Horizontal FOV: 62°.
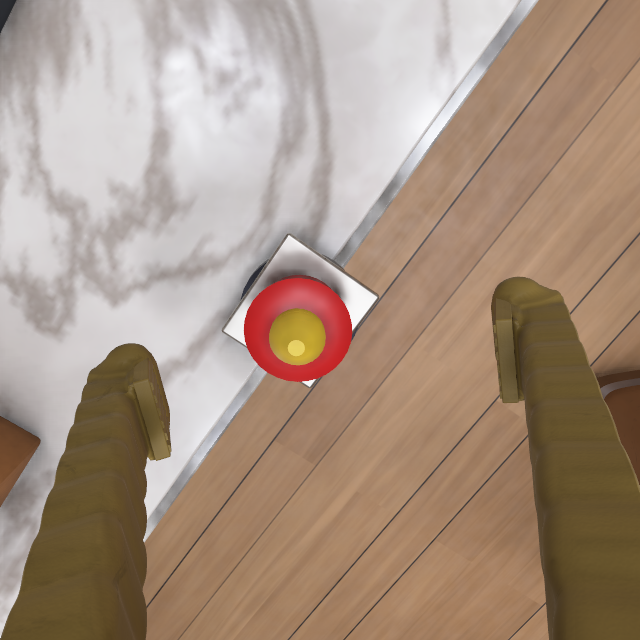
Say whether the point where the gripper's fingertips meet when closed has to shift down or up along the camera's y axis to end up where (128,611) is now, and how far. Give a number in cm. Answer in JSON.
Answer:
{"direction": "down", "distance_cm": 4.3}

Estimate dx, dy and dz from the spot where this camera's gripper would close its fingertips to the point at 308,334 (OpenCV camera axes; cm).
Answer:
(-0.8, -0.8, 2.3)

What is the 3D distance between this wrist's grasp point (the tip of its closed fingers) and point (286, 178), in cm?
11.7

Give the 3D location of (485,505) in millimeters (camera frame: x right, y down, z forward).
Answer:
(437, 489, 1418)

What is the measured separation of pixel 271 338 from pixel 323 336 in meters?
0.03

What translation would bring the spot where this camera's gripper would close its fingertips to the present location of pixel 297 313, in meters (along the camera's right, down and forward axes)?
(-0.013, -0.018, 0.028)

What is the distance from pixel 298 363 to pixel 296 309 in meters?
0.03

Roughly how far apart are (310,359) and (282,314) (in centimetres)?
2.6

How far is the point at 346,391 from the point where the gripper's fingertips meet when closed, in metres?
1.10

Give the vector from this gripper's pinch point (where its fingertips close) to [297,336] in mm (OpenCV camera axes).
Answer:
(-13, -7, 19)

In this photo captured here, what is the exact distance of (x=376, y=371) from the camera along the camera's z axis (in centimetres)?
130.9

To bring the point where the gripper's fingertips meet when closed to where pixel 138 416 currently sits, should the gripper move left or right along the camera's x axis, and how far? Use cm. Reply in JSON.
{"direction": "left", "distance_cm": 6.8}

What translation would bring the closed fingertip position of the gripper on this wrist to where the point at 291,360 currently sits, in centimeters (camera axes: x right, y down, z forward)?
(-1.6, 0.5, 2.9)

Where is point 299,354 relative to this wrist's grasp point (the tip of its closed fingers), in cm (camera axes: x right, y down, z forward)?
(-1.2, 0.1, 2.0)

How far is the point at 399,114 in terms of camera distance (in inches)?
11.45

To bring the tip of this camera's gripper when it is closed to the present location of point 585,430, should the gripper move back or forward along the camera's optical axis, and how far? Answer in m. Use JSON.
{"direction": "back", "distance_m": 0.117}

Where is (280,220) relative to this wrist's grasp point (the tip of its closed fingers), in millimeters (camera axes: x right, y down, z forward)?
(-25, -72, 73)

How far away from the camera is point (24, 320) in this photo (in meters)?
0.32

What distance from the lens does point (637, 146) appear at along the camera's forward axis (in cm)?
116.7

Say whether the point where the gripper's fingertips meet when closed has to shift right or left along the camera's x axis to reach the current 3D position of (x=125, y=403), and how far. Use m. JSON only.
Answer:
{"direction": "left", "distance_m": 0.069}
